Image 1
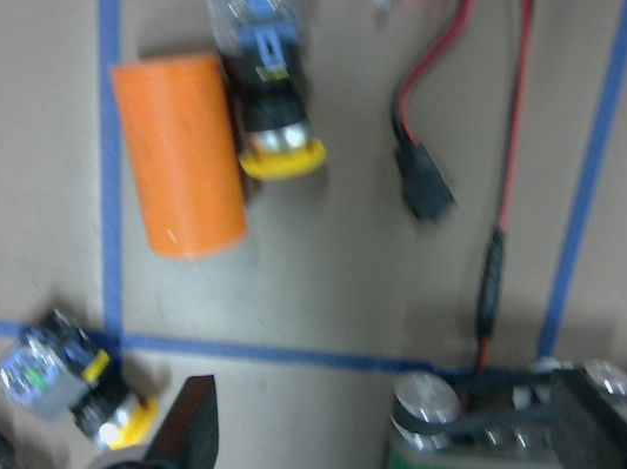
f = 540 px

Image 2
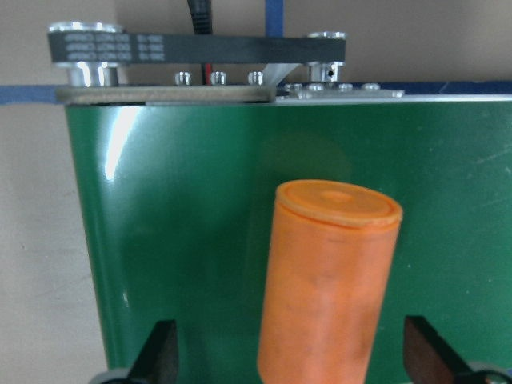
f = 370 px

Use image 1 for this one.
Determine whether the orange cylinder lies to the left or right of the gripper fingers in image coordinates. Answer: Left
